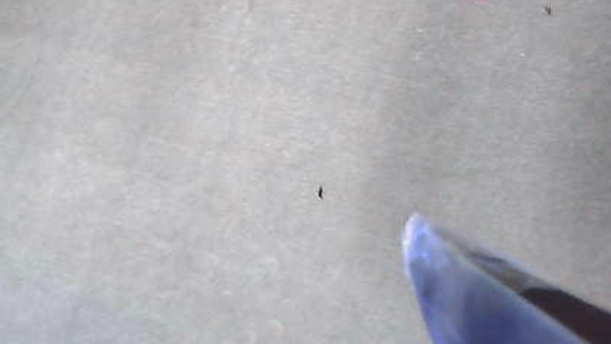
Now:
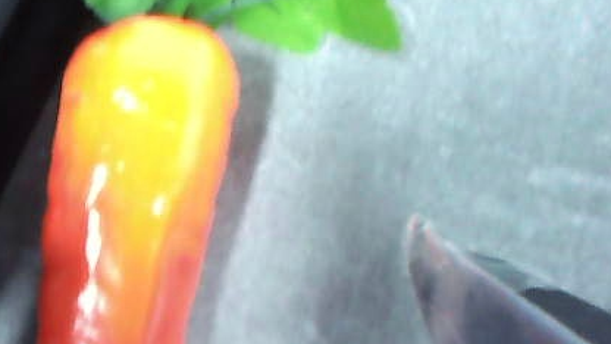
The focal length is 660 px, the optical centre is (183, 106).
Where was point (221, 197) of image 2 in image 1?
out of view
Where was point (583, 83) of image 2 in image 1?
out of view
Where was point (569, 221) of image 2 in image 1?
out of view
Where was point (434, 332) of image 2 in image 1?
moved
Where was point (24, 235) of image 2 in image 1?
out of view
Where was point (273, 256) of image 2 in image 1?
out of view
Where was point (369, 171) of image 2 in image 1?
out of view
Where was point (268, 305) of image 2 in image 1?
out of view
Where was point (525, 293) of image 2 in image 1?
on the gripper
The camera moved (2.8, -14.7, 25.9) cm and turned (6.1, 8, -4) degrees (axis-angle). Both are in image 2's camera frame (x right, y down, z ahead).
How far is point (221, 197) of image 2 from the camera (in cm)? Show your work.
In image 1: out of view, so can't triangulate
Estimated depth: about 16.6 cm
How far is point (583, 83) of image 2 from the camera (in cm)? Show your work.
In image 1: out of view, so can't triangulate
Estimated depth: about 17.3 cm
